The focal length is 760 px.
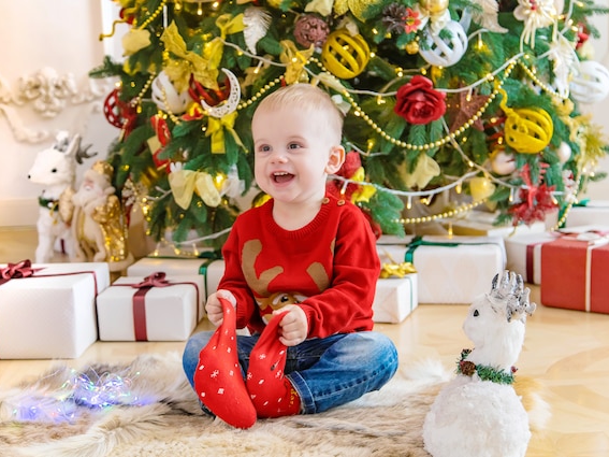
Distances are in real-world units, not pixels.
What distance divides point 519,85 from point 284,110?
41.8 inches

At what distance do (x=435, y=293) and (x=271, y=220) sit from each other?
0.87 m

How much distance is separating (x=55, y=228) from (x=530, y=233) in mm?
1617

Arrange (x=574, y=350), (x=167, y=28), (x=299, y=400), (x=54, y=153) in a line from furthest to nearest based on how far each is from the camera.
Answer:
(x=54, y=153) > (x=167, y=28) > (x=574, y=350) > (x=299, y=400)

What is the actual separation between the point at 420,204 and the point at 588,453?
1.53 m

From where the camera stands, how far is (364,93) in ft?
6.75

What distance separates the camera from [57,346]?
5.81 feet

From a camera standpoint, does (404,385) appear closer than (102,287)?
Yes

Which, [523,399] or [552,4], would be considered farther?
[552,4]

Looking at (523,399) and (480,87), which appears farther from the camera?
(480,87)

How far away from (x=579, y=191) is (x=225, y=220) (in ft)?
4.12

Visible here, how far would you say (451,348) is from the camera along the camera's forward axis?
174 centimetres

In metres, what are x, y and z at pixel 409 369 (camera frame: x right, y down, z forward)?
(0.22, 0.29, 1.56)

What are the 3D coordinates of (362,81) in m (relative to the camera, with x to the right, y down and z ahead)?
(0.17, -0.44, 2.28)

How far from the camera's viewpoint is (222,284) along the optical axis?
1.44 metres

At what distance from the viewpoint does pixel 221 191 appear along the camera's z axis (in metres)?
2.11

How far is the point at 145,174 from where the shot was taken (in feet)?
7.93

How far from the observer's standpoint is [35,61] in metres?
3.61

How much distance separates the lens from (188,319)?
6.22 feet

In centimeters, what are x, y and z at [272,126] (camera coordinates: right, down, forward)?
(-6, -18, 132)

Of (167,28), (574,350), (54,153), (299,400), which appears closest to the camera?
(299,400)

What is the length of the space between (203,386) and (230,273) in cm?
27

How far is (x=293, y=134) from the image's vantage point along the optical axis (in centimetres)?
132
